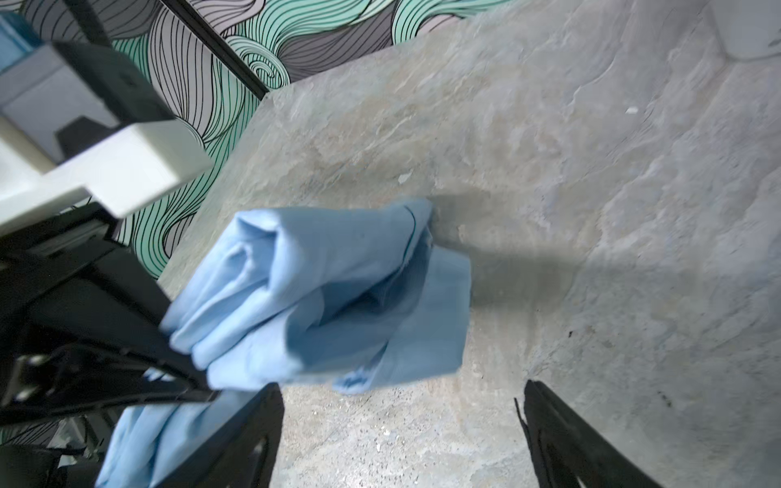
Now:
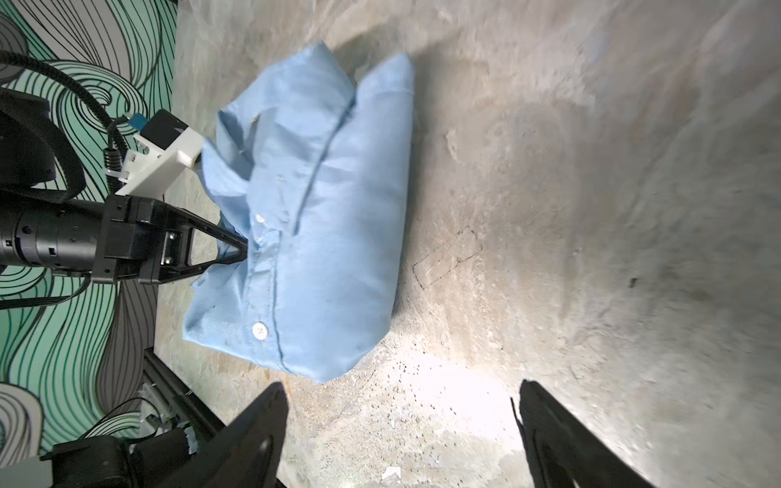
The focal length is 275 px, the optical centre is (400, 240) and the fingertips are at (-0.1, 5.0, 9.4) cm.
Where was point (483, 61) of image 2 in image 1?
[487, 190]
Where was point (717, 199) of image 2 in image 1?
[613, 288]
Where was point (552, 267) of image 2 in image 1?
[521, 320]
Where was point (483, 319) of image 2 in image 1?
[470, 354]
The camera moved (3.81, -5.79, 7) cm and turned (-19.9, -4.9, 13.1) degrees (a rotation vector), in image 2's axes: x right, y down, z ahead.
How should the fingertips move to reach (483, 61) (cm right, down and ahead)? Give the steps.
In image 1: (487, 190)
Lens distortion: small
Without the rotation = (487, 190) rotated by (19.9, 4.9, -13.1) degrees = (501, 50)
Disparity in x = 501 - 483 = 18 px
Pixels from centre = 501 - 400 = 101 px
Depth = (focal length × move right - pixels from centre × move ahead) / disparity = (275 × 3.81 - 101 × 7) / 18 = (1047.75 - 707) / 18 = 340.75 / 18 = 18.9 cm
Right of the camera ≈ 5.6 cm
Down from the camera ≈ -11.6 cm
From the fingertips = (right, down, depth) - fingertips = (5.6, -11.6, 18.9) - (-0.1, 5.0, 9.4) = (5.7, -16.6, 9.5) cm
Between the fingers? no
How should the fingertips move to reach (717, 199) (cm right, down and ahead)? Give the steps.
In image 1: (613, 288)
Lens distortion: small, but non-square pixels can throw off triangulation
Depth by eye ≈ 12.0 cm
Right of the camera = (x - centre x) × depth / focal length = (717 - 400) × 12.0 / 275 = 13.8 cm
Down from the camera = (y - centre y) × depth / focal length = (199 - 240) × 12.0 / 275 = -1.8 cm
From the fingertips = (right, down, depth) - fingertips = (13.8, -1.8, 12.0) - (-0.1, 5.0, 9.4) = (13.9, -6.8, 2.6) cm
Between the fingers? no
